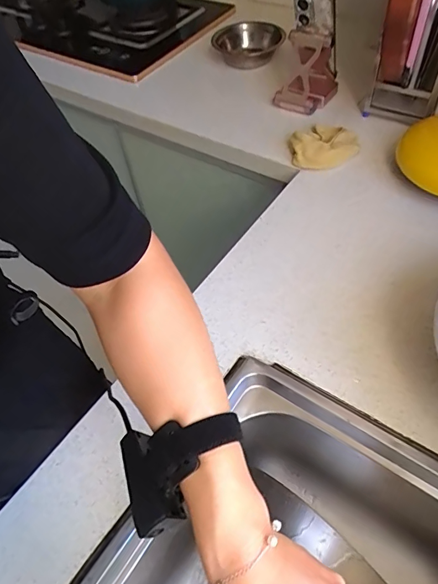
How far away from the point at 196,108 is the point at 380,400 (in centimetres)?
82.4

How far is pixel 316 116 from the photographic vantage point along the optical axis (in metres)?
0.841

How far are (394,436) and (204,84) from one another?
895 millimetres

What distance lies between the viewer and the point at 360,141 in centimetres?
76.2

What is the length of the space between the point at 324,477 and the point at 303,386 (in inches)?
6.30

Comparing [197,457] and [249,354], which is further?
[249,354]

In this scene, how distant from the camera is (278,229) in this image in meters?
0.682

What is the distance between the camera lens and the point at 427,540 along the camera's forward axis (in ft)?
1.693

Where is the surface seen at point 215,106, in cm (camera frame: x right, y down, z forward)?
(-0.9, -44.0, 100.1)

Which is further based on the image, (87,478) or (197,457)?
(87,478)

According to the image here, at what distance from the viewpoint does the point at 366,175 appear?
0.729 metres

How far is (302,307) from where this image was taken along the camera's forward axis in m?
0.573

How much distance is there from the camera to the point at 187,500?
0.271 metres

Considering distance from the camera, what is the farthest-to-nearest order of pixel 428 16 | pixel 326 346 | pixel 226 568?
pixel 428 16 > pixel 326 346 > pixel 226 568

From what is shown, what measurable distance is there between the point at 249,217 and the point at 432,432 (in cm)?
55.9

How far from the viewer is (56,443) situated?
48.5 cm

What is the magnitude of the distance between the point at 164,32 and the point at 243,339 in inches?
38.06

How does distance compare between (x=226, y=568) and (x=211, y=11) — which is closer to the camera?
(x=226, y=568)

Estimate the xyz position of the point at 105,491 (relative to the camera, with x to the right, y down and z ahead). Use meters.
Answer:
(-0.122, 0.214, 0.453)

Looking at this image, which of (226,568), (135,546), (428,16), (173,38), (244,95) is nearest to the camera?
(226,568)

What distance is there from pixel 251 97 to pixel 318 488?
2.581ft

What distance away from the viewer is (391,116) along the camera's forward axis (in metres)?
0.798

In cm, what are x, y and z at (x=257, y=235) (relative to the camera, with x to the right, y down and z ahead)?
(6.2, -8.9, 66.7)
